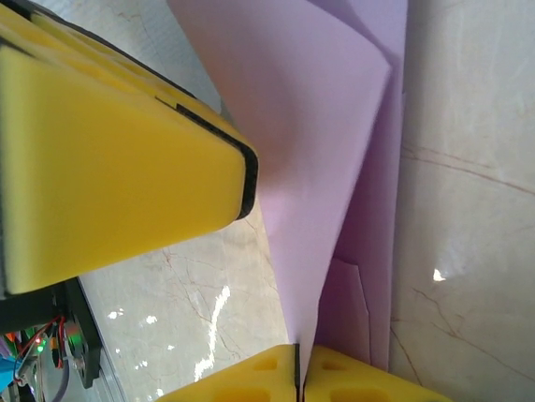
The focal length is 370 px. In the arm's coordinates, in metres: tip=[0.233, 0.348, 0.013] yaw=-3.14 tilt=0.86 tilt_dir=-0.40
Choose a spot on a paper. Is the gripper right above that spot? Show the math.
Paper: at (300, 72)
Spot straight below the gripper: (316, 357)
Gap right in the image ≈ -0.002 m
Gap up in the image ≈ 0.071 m
Image right, in the arm's axes = (cos(yaw), sin(yaw)) = (cos(-3.14), sin(-3.14)) = (-1.000, -0.002)
Image up, in the arm's axes = (-sin(yaw), cos(yaw)) = (0.002, -1.000)
Move = gap right × image right + gap up × image up = -0.002 × (-1.000, -0.002) + 0.071 × (0.002, -1.000) = (0.002, -0.071) m
New position = tip + move = (0.233, 0.348) + (0.002, -0.071) = (0.235, 0.277) m
Distance to move = √(0.002² + (-0.071)²) = 0.071 m
Lined up (within 0.02 m)? 0.071 ≥ 0.02, so no
